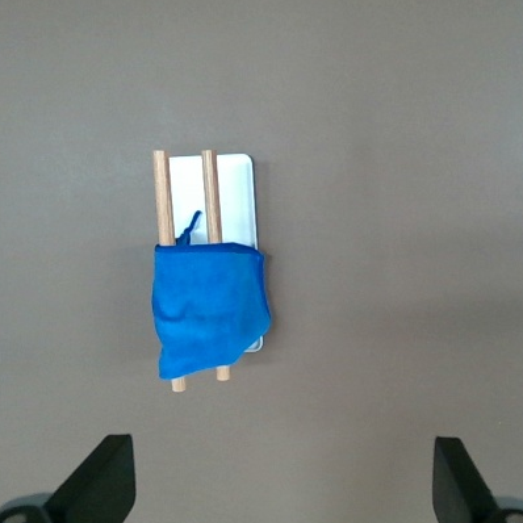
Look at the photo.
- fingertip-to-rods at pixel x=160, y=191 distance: 15 inches
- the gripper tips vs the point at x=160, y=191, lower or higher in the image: Lower
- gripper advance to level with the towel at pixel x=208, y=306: 14 inches
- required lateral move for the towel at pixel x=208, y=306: Left
